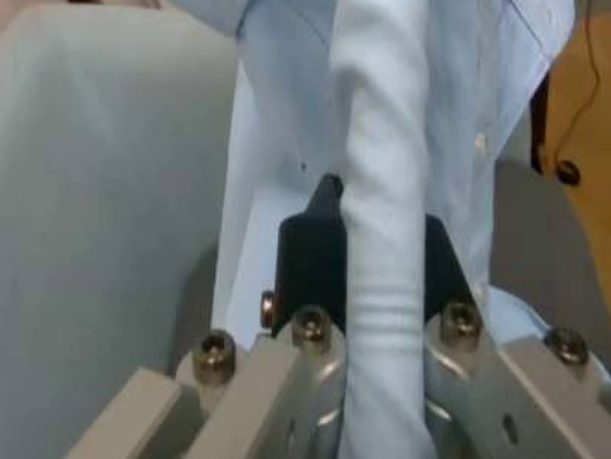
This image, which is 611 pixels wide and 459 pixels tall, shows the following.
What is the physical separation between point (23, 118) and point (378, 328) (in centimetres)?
60.8

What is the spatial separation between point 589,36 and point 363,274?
5.049 feet

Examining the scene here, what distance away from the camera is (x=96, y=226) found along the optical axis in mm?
657

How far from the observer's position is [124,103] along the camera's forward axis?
2.224ft

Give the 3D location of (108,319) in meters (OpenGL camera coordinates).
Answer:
(-0.270, -0.091, -0.658)

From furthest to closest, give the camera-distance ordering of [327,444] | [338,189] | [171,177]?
[171,177] > [338,189] > [327,444]

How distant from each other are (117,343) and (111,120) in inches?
9.26

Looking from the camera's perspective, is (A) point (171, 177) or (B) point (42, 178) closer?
(B) point (42, 178)

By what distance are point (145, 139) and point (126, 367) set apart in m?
0.246

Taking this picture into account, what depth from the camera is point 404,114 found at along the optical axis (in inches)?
4.06

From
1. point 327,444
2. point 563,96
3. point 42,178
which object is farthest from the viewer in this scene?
point 563,96

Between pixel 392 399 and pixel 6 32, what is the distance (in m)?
0.724

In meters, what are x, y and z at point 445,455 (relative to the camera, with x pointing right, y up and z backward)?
(0.029, -0.034, -0.099)

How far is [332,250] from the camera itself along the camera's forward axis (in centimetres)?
11.0

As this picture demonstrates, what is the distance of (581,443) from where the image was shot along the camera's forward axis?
68mm

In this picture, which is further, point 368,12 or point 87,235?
point 87,235

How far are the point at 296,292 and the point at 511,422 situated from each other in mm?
46

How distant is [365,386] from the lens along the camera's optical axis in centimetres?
9.6

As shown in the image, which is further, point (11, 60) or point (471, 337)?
point (11, 60)

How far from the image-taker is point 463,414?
95 millimetres

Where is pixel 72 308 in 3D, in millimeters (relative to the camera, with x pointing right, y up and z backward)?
(-291, -74, -601)

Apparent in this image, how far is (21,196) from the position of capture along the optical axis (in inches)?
21.76

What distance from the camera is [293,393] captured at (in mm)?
82
